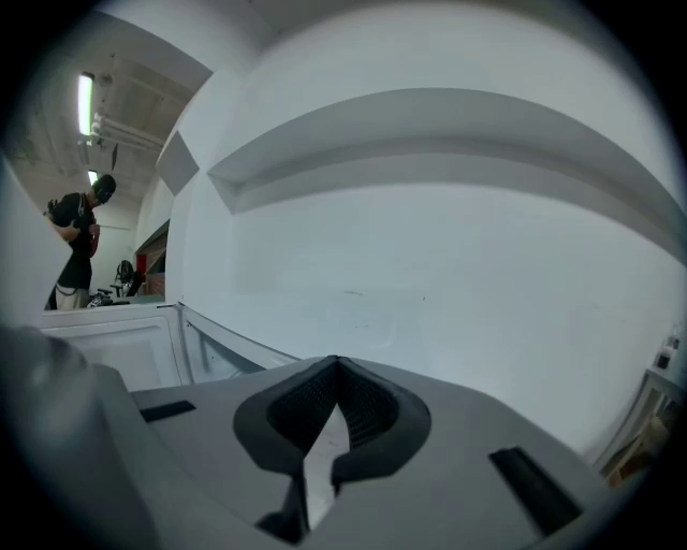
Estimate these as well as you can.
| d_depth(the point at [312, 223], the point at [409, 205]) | 3.9 in |
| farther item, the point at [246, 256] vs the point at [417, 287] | the point at [246, 256] |
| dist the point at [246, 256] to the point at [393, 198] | 22.0 in |
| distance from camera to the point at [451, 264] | 13.1 in |
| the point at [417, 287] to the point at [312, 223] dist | 13.3 in |
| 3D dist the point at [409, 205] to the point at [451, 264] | 6.9 in |
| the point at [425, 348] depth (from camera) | 13.7 in |
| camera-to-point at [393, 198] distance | 15.1 in |
